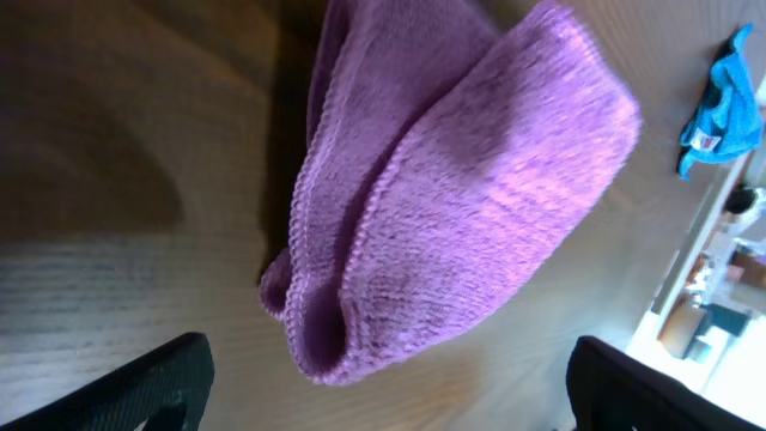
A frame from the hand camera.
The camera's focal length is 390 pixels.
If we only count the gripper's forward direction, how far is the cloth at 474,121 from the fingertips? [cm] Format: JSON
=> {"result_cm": 3.3}
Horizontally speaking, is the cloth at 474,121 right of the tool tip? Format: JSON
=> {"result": true}
